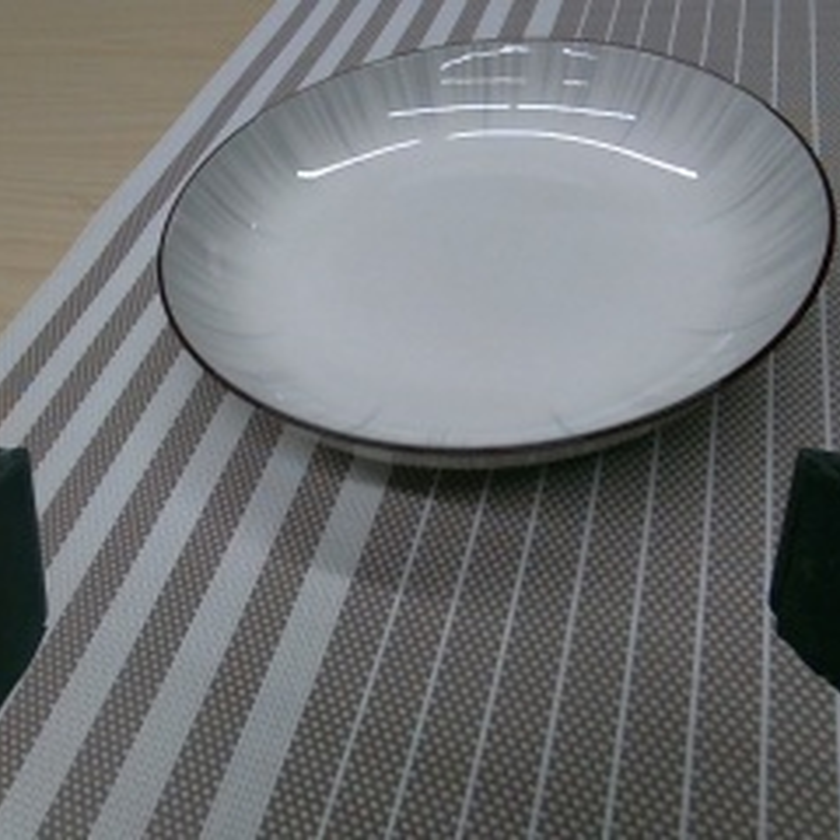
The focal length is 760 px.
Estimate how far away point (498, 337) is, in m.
0.221
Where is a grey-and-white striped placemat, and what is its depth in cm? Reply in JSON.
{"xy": [509, 593], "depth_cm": 17.3}
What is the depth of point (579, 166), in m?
0.252
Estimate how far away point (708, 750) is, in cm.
14.6
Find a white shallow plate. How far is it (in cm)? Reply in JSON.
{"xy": [498, 239], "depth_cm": 24.6}
